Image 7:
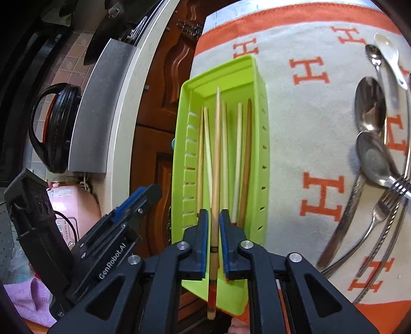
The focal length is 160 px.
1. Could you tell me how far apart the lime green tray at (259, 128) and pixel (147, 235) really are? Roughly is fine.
They're about 33 centimeters apart.
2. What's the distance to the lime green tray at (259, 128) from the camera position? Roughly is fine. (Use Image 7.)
Close to 13 centimeters.
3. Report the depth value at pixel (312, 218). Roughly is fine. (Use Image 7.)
About 13 centimeters.
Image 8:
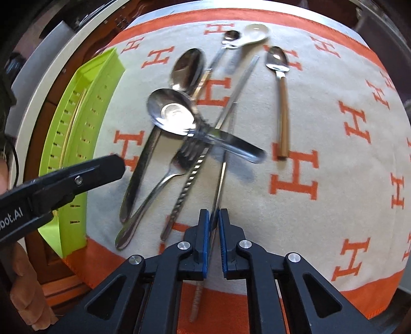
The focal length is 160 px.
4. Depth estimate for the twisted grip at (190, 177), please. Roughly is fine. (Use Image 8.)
The twisted grip at (190, 177) sits about 13 centimeters away.
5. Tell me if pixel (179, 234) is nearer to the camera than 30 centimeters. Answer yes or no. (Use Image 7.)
Yes
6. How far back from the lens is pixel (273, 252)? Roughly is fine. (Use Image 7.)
It's roughly 16 centimeters from the lens.
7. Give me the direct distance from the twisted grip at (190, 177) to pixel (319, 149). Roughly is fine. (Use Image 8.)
~11 centimeters
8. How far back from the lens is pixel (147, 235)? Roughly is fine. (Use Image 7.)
The depth is 33 centimeters.
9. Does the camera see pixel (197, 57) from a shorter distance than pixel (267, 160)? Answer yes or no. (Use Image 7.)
No
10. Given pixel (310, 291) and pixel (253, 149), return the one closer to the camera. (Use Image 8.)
Pixel (310, 291) sits closer.
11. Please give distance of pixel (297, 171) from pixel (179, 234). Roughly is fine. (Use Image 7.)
That's roughly 17 centimeters.
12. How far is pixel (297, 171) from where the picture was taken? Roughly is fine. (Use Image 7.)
I'd say 15 centimeters.
